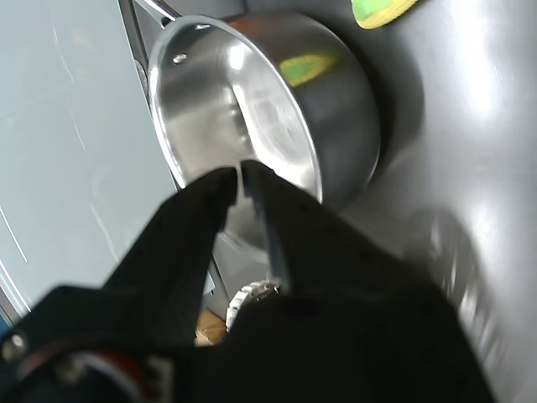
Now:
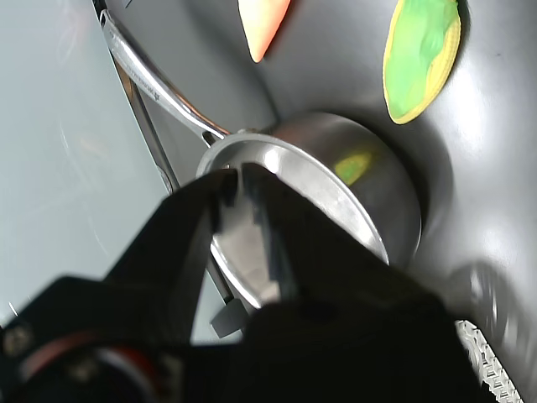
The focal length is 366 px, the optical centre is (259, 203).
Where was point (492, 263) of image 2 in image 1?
[457, 215]
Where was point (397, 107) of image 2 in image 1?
[360, 7]
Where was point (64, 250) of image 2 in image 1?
[30, 138]
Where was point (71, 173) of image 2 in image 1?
[49, 63]
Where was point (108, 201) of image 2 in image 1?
[81, 92]
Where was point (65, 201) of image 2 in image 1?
[39, 90]
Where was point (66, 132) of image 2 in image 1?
[51, 24]
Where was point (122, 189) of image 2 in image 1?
[97, 81]
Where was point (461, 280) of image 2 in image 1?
[420, 226]
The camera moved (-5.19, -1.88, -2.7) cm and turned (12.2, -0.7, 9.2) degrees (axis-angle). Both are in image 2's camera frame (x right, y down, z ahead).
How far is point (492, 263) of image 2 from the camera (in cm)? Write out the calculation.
In image 1: (457, 215)
Lens distortion: too large to triangulate
Depth ≈ 27.8 cm
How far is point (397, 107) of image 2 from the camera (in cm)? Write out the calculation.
In image 1: (360, 7)
Lens distortion: too large to triangulate
Depth ≈ 24.5 cm
